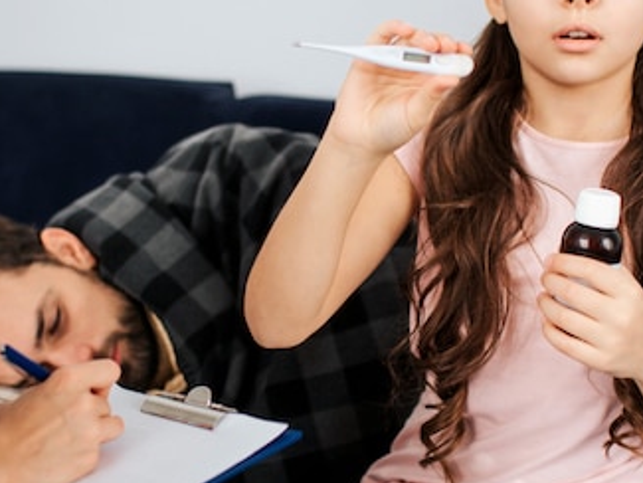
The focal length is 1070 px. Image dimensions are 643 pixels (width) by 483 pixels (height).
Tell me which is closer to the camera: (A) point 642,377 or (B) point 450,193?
(A) point 642,377

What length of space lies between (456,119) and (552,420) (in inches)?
12.4

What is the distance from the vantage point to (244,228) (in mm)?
1497

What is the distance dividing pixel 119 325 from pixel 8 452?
2.37ft

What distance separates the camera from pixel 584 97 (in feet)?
3.46

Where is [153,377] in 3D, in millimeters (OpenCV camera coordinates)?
(-230, 185, 1479)

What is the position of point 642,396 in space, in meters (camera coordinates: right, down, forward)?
(0.31, 0.15, 1.03)

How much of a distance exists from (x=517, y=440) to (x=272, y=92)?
3.05ft

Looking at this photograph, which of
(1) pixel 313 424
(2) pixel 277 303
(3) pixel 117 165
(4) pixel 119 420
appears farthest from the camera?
(3) pixel 117 165

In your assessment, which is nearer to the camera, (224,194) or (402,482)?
(402,482)

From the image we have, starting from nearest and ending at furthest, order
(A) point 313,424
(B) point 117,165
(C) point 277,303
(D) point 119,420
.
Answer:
(D) point 119,420, (C) point 277,303, (A) point 313,424, (B) point 117,165

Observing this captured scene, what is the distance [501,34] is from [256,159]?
489 millimetres

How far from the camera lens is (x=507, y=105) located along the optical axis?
1.11 meters

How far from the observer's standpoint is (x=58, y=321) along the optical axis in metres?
1.40

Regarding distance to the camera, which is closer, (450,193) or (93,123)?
(450,193)

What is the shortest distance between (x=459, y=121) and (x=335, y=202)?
20 centimetres

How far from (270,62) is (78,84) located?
329mm

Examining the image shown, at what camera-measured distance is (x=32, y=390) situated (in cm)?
77

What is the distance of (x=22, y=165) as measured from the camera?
1.86 m

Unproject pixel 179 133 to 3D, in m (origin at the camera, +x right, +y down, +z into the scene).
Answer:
(-0.23, -0.18, 1.76)

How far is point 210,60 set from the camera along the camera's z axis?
6.11 feet

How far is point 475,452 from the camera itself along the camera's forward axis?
1072mm

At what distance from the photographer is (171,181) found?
154 cm
